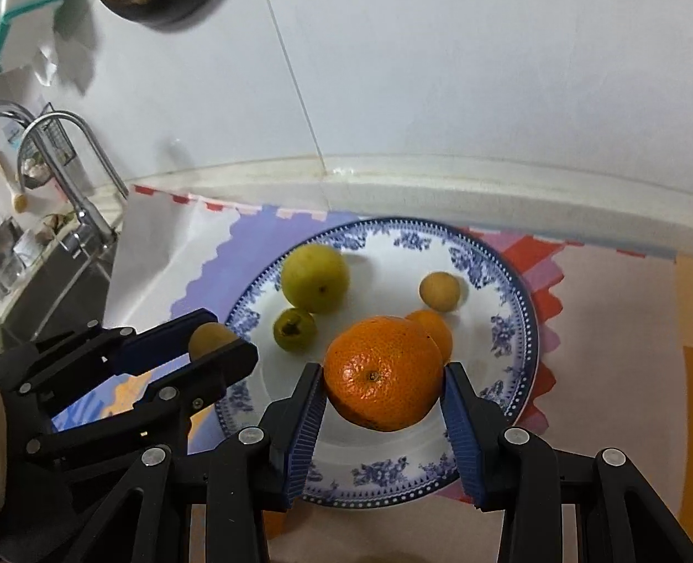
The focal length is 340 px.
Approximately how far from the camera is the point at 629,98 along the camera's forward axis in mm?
132

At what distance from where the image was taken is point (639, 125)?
13.9 centimetres

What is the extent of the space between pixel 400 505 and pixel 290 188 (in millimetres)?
283

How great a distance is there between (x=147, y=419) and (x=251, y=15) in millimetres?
278

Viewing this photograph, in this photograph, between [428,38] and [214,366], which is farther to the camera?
[428,38]

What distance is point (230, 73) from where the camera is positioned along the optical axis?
258 mm

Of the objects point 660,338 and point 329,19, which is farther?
point 329,19

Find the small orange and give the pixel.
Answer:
[432,329]

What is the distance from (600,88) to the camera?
0.456 feet

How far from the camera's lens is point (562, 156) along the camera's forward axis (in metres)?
0.189

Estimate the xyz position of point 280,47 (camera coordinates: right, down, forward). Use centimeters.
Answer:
(-5.7, -18.4, 22.0)

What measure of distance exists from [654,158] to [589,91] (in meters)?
0.067

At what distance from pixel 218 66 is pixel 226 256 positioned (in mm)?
192

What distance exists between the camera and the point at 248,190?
355mm

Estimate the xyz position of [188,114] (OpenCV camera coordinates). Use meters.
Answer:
(-0.183, -0.186, 0.322)

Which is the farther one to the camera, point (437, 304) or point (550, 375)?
point (437, 304)

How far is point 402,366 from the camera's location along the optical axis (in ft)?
0.332

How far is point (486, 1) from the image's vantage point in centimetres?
13.6
